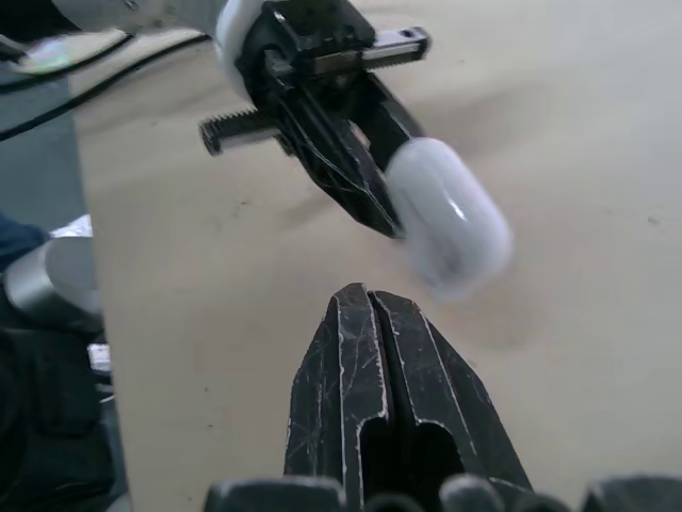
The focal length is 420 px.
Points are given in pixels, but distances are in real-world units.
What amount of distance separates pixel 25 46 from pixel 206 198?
5.47 inches

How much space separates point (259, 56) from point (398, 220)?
0.283ft

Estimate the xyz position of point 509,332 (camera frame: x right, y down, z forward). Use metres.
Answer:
(0.071, 0.032, 0.176)

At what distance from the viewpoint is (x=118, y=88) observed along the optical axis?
0.907 ft

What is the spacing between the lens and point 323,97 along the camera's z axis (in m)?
0.165

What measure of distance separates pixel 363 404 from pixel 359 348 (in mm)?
11

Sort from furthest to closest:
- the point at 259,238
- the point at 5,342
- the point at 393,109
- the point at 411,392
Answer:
the point at 5,342, the point at 259,238, the point at 393,109, the point at 411,392

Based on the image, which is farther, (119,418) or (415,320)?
(119,418)

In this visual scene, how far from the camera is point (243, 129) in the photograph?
174 mm

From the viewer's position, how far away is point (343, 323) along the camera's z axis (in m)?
0.074

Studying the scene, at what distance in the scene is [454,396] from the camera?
0.063 m

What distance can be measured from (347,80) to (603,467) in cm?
17.7

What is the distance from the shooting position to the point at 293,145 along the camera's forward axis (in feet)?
0.554

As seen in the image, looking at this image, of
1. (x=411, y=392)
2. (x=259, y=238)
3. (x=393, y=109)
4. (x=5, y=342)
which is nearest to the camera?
(x=411, y=392)

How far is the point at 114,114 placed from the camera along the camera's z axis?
26.6 cm

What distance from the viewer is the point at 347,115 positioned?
0.179 metres

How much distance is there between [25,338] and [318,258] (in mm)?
247

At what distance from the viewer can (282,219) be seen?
218 mm

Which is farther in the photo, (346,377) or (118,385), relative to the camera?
(118,385)

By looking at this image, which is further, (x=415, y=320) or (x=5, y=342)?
(x=5, y=342)

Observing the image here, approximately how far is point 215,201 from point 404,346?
0.183 metres

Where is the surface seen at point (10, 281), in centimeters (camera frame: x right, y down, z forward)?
(-27.0, 1.9, 33.4)

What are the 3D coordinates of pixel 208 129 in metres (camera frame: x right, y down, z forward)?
(-0.055, -0.052, 0.169)
